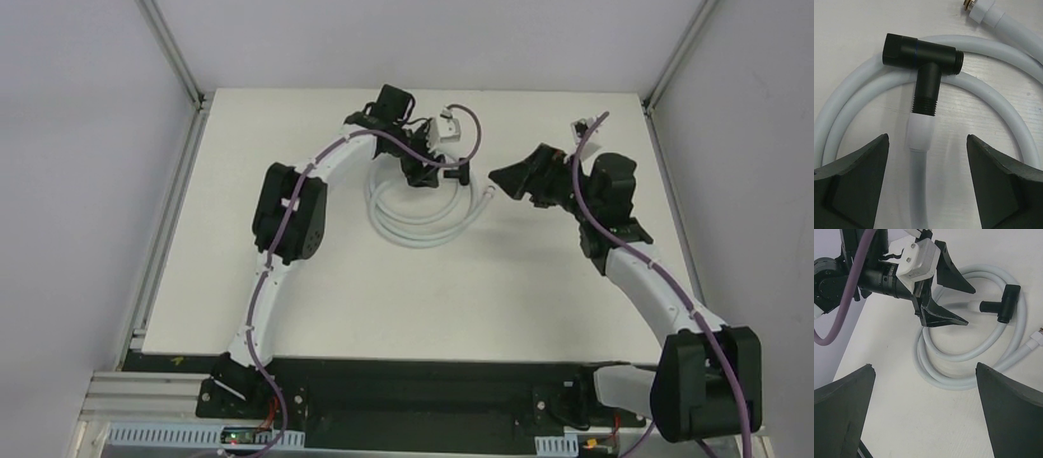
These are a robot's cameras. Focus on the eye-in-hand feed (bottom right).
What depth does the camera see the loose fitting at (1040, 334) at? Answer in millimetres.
Maybe 287 millimetres.
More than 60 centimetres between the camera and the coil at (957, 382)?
no
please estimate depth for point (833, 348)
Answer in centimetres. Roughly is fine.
About 82 centimetres from the camera.
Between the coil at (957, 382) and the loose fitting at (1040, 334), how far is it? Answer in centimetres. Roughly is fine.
Around 17 centimetres, point to point.
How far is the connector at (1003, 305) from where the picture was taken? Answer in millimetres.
316 millimetres.
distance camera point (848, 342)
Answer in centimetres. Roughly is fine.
Close to 86 centimetres.
